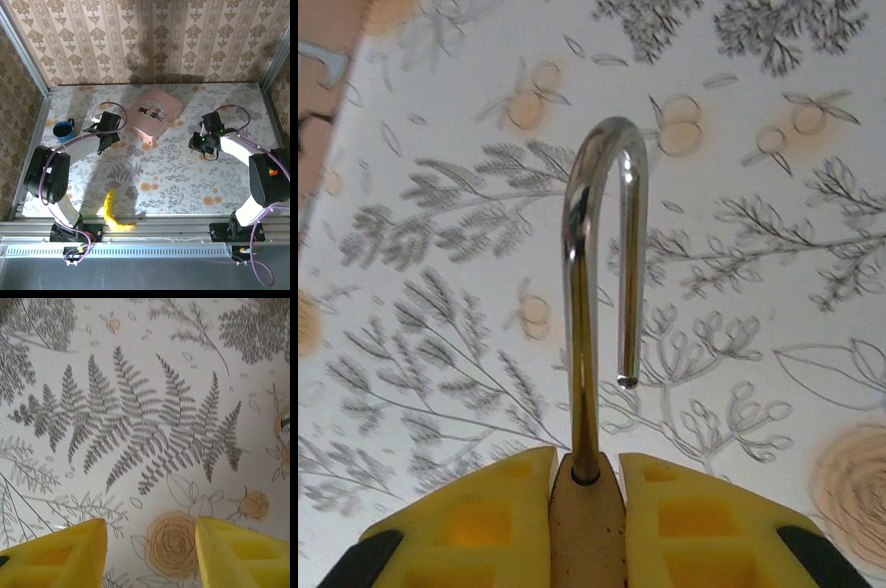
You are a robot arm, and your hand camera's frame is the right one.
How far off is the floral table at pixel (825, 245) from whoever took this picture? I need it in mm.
113
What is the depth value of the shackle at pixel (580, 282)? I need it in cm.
8
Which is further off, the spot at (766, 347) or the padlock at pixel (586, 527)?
spot at (766, 347)
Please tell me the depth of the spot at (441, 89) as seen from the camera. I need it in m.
0.15
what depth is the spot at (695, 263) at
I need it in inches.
5
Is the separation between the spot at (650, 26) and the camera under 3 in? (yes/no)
no
